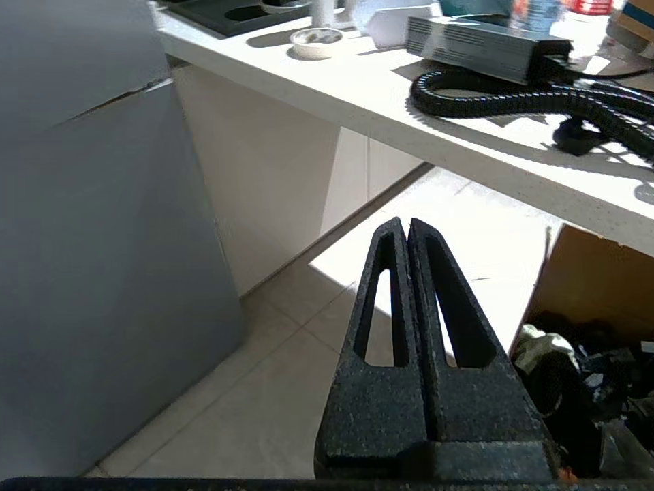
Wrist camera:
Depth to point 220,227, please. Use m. Looks like 1.082 m.
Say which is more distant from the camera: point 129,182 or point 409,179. Point 409,179 is further.
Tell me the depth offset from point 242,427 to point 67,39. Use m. Just about -0.440 m.
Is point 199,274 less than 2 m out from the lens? yep
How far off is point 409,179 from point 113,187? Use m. Straight line: 1.173 m.
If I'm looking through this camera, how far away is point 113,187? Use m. Somewhere near 0.769 m.
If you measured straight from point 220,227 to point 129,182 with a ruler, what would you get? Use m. Around 0.315 m, point to point.
